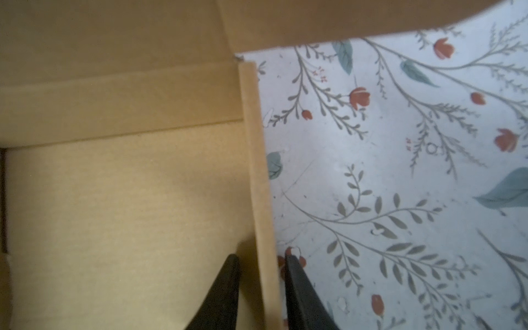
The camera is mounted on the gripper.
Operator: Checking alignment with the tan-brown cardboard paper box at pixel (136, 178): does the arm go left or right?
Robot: Left, as far as I can tell.
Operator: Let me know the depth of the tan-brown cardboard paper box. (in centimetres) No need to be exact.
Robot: Approximately 10 cm.
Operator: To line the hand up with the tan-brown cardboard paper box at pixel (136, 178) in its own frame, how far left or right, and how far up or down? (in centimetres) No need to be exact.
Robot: The gripper should go 7 cm left and 3 cm up.
